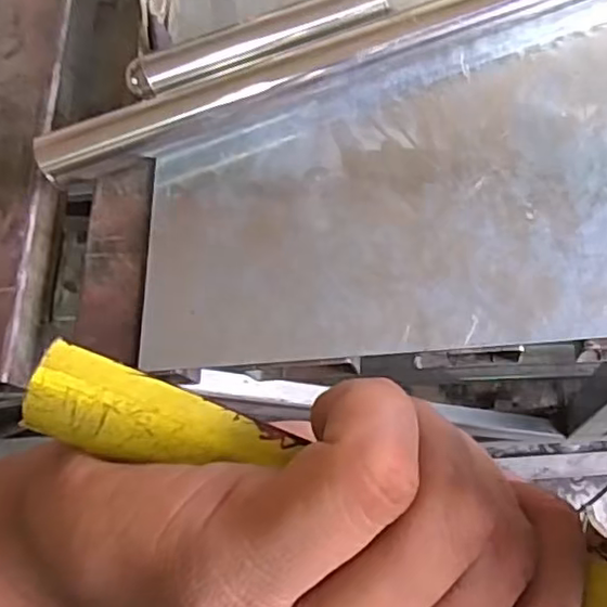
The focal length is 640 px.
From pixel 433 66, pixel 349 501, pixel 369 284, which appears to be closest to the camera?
pixel 349 501

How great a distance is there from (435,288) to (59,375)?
0.18 meters

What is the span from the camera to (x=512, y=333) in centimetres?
27.0

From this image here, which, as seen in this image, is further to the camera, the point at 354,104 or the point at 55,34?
the point at 55,34

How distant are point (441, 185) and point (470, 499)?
0.676ft

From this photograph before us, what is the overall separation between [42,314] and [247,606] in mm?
255

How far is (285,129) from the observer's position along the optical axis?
332mm

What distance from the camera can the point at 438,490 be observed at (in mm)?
120

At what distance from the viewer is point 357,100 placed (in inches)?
12.81

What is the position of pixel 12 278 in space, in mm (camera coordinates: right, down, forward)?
(-128, -12, 340)

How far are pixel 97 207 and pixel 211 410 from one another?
8.48 inches

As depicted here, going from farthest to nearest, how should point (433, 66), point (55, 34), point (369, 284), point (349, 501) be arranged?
1. point (55, 34)
2. point (433, 66)
3. point (369, 284)
4. point (349, 501)

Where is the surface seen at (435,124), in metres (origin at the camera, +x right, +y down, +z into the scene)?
(0.067, -0.088, 0.311)

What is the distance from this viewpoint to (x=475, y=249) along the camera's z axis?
0.940ft

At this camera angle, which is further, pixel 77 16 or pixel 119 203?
pixel 77 16

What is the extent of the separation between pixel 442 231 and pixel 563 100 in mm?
92

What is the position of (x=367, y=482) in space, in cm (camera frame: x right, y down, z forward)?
(1.2, 3.1, 11.3)

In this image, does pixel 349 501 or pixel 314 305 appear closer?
pixel 349 501

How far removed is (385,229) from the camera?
0.984ft

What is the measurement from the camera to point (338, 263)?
11.79 inches

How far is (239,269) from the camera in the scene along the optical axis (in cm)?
31.2

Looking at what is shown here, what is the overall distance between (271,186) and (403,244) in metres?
0.07

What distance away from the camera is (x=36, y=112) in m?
0.37
